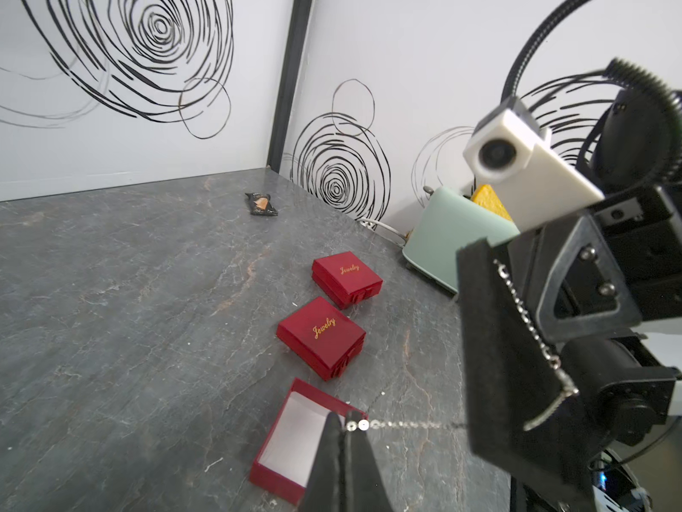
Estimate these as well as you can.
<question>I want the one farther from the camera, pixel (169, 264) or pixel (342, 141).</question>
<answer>pixel (342, 141)</answer>
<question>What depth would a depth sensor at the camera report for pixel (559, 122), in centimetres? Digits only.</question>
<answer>50.8</answer>
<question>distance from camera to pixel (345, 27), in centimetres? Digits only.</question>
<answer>64.5</answer>
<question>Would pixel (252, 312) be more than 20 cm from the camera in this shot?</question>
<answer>yep</answer>
